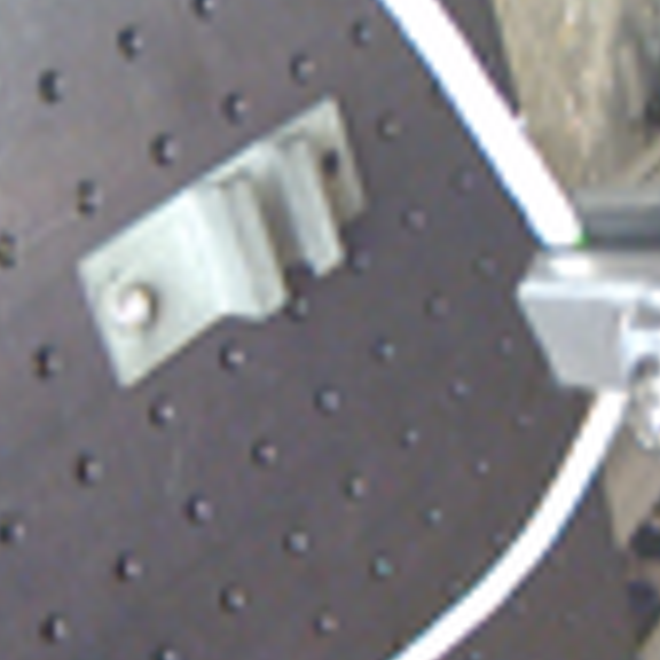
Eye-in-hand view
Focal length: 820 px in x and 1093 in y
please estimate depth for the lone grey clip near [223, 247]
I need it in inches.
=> 9
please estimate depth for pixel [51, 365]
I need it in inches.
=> 9
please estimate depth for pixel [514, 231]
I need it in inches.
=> 12
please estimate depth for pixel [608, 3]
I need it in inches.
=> 21
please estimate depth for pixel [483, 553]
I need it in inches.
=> 12
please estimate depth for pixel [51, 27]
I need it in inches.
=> 8
